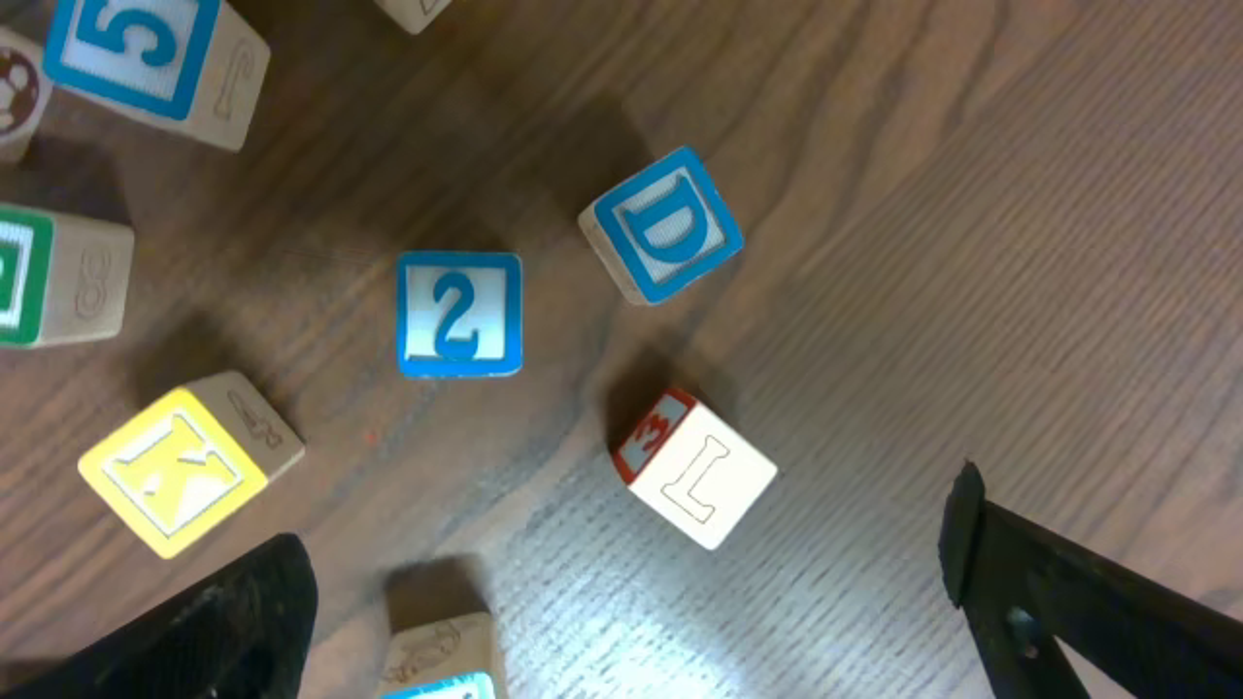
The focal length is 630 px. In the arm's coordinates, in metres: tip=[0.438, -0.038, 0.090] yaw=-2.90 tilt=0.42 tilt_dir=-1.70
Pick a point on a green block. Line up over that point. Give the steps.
Green block: at (28, 226)
Going straight down, the gripper lands at: (564, 448)
Error right in the image ≈ -0.121 m
Error up in the image ≈ 0.060 m
Image right, in the arm's axes = (cos(yaw), sin(yaw)) = (cos(-2.90), sin(-2.90)) = (-0.971, -0.239)
Image up, in the arm's axes = (-sin(yaw), cos(yaw)) = (0.239, -0.971)
Move = error right · image right + error up · image up = -0.121 · (-0.971, -0.239) + 0.060 · (0.239, -0.971) = (0.132, -0.029) m
Target = tip + move = (0.438, -0.038) + (0.132, -0.029) = (0.570, -0.067) m
Length of the move = √(0.132² + (-0.029)²) = 0.135 m
Lined up before moving (within 0.02 m)? 0.135 ≥ 0.02, so no
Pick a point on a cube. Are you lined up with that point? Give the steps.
Cube: at (657, 226)
Going straight down, the gripper lands at: (564, 448)
Error right in the image ≈ 0.021 m
Error up in the image ≈ 0.064 m
Image right, in the arm's axes = (cos(yaw), sin(yaw)) = (cos(-2.90), sin(-2.90)) = (-0.971, -0.239)
Image up, in the arm's axes = (-sin(yaw), cos(yaw)) = (0.239, -0.971)
Move = error right · image right + error up · image up = 0.021 · (-0.971, -0.239) + 0.064 · (0.239, -0.971) = (-0.005, -0.067) m
Target = tip + move = (0.438, -0.038) + (-0.005, -0.067) = (0.433, -0.105) m
Length of the move = √((-0.005)² + (-0.067)²) = 0.067 m
Lined up (within 0.02 m)? 0.067 ≥ 0.02, so no
